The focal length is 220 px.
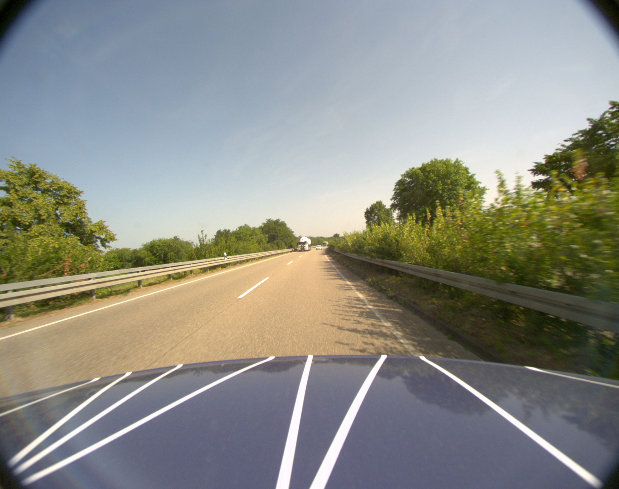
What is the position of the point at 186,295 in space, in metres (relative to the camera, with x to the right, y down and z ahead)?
(-4.56, 1.79, 8.01)

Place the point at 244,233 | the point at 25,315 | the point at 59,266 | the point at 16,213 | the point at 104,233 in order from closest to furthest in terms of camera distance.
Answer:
1. the point at 25,315
2. the point at 59,266
3. the point at 16,213
4. the point at 104,233
5. the point at 244,233

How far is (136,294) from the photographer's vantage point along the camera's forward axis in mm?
9019

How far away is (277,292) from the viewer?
25.8 ft

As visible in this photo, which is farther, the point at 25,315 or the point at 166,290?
the point at 166,290

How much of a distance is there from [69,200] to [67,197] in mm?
1185

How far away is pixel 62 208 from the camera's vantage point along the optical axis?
45.0 feet

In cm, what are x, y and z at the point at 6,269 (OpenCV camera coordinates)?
(-1026, 75, 734)

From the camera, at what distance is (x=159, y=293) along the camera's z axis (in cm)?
870

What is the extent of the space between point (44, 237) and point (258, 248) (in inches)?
1237

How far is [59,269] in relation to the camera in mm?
8566

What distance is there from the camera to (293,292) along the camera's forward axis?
7.88 m

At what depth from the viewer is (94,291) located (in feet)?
23.5

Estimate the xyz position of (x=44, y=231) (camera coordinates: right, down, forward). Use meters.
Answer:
(-15.07, -0.88, 12.29)

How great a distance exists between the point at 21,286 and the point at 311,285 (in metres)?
9.07

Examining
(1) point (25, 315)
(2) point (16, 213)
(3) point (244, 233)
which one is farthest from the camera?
(3) point (244, 233)

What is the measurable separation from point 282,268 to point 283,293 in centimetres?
841

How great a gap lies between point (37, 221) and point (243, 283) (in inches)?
532

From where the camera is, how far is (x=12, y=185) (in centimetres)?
1254

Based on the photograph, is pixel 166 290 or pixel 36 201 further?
pixel 36 201

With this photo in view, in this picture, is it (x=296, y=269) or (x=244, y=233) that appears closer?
(x=296, y=269)

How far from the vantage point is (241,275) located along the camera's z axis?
13.3 m

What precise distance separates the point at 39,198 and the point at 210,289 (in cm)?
1285
